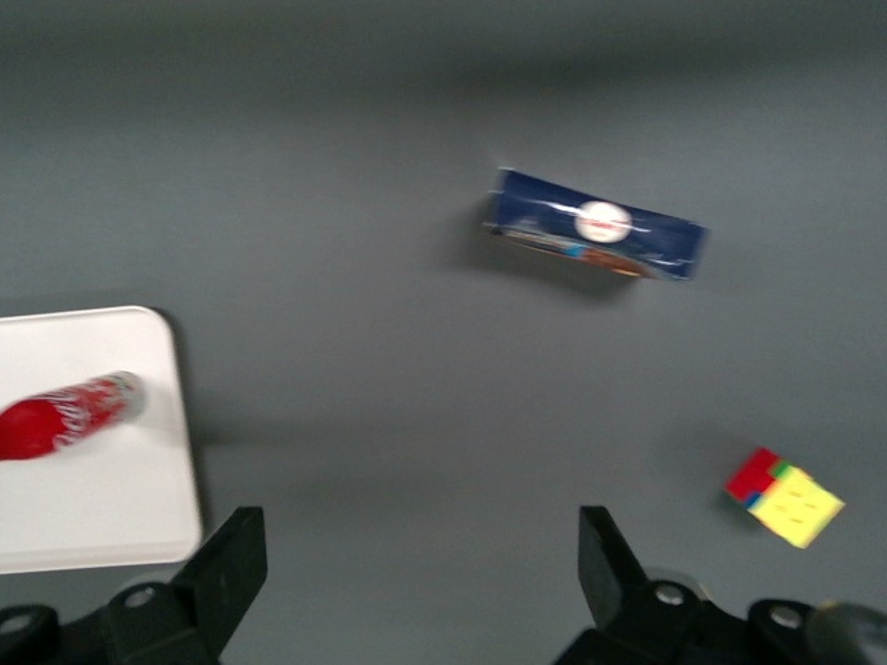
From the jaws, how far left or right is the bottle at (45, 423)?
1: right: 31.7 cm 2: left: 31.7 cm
2

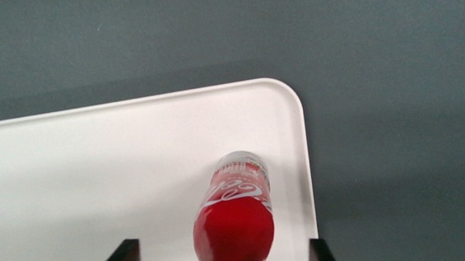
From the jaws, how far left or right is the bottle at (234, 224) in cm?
right: 0.6 cm

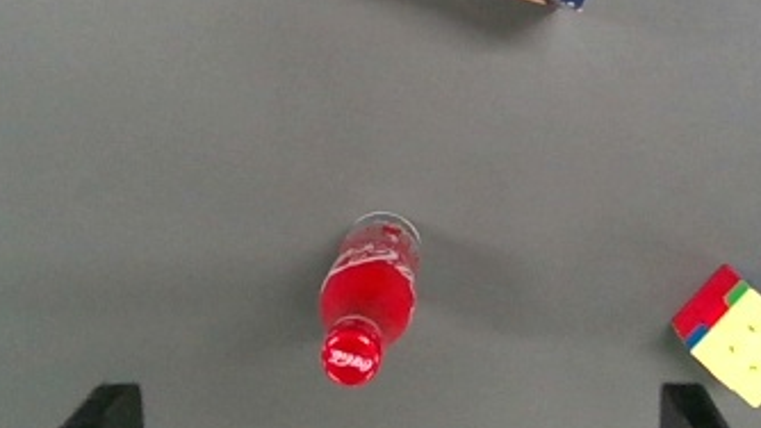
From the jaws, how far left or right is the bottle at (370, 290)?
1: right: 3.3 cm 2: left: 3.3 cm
2

